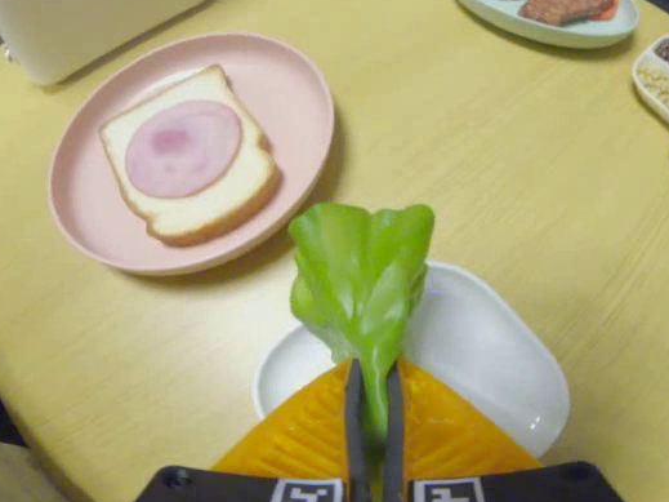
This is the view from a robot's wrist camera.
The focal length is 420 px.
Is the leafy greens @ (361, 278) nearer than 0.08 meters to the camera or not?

no

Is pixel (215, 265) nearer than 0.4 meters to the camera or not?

yes

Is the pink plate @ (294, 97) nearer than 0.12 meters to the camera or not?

no

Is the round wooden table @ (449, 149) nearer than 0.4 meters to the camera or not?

yes

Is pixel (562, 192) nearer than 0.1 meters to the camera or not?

no

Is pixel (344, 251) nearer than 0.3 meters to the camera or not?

yes

